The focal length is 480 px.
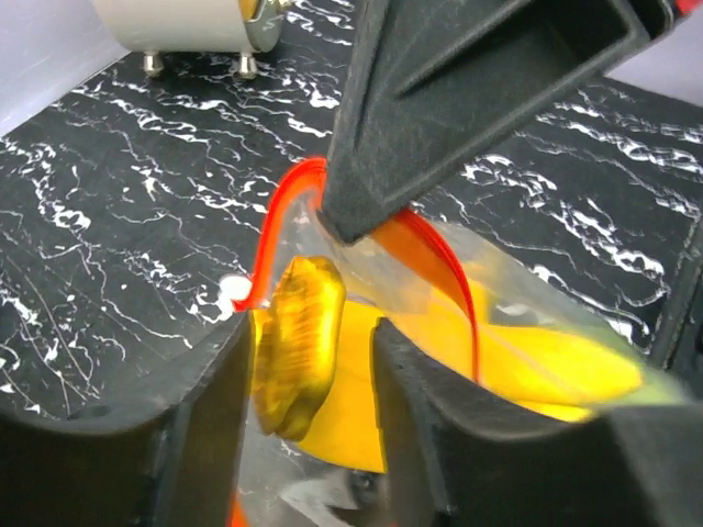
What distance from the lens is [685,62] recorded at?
0.602 m

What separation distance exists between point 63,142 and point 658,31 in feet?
1.955

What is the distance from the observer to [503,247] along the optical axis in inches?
18.21

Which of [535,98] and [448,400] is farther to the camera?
[535,98]

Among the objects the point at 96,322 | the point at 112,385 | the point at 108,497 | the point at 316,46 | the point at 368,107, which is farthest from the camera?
the point at 316,46

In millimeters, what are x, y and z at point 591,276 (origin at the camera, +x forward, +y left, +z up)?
(448, -218, -12)

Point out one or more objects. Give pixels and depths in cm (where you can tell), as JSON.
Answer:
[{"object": "zipper", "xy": [275, 220]}, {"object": "brown-yellow banana stem", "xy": [298, 352], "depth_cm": 12.8}]

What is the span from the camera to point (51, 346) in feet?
1.272

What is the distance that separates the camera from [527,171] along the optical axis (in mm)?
522

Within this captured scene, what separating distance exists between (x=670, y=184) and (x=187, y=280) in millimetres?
501

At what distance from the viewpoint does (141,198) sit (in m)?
0.486

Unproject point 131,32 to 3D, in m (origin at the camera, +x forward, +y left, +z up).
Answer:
(0.532, 0.256, 0.269)

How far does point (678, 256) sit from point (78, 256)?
22.45 inches

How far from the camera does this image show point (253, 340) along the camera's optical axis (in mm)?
143

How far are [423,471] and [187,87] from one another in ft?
2.027

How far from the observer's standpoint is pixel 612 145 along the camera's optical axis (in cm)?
54.9

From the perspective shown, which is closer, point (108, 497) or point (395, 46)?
point (108, 497)

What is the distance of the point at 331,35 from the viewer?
66.4 centimetres
